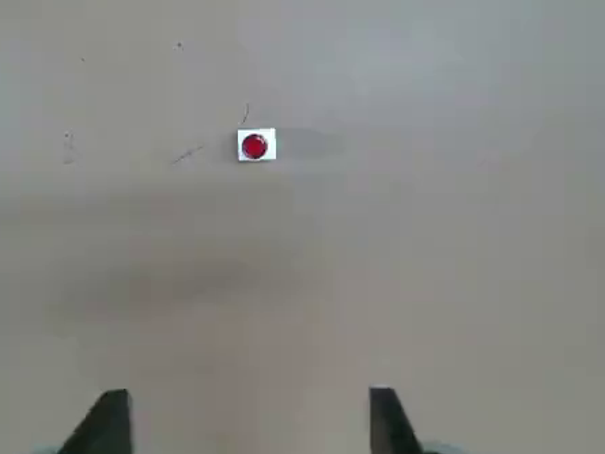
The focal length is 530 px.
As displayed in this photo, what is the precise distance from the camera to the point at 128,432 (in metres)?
0.144

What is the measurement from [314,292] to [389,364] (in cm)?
12.4

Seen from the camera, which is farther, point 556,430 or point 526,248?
point 556,430

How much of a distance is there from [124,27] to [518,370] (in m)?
0.582

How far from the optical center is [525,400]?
24.79 inches

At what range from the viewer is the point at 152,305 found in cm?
59.8

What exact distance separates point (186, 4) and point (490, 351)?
509 mm

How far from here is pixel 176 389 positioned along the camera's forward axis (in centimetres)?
62.0

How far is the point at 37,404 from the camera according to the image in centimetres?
62.0

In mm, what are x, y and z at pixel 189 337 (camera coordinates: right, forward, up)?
(-131, 607, -128)

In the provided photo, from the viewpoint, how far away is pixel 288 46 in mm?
544

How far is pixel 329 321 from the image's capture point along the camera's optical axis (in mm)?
606

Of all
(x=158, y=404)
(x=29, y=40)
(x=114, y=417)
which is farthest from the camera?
(x=158, y=404)

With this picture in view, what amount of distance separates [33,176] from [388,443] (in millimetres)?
560

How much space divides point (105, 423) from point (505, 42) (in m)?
0.548

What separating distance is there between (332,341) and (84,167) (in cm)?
33.9

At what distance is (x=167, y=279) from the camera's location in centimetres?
59.3

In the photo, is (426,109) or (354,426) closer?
(426,109)

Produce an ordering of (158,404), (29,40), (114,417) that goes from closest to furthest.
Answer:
(114,417), (29,40), (158,404)

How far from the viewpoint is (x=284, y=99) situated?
1.820 ft

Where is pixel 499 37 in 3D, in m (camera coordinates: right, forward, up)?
(0.203, 0.546, 0.196)

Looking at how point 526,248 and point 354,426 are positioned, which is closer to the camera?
point 526,248

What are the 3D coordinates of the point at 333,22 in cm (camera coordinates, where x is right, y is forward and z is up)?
(3.2, 54.0, 21.1)
